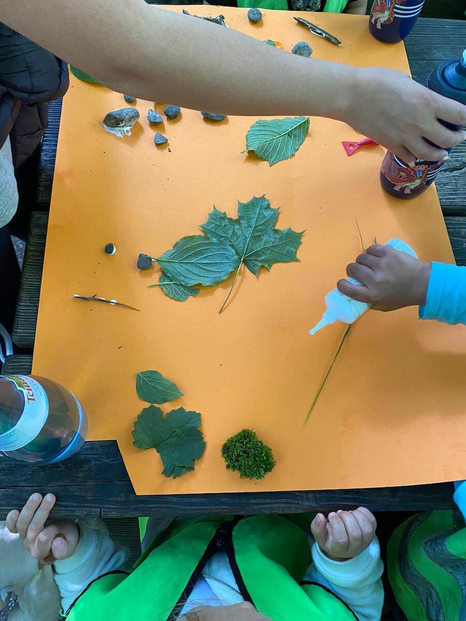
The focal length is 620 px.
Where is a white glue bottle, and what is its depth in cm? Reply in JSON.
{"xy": [348, 304], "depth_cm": 74.2}
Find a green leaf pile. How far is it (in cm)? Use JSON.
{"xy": [227, 250], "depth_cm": 79.4}
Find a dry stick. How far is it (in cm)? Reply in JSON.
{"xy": [326, 376], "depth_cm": 74.8}
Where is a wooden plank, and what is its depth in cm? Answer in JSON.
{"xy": [31, 282], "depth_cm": 78.2}
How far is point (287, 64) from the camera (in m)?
0.633
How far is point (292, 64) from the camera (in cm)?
63.6
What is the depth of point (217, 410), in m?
0.726
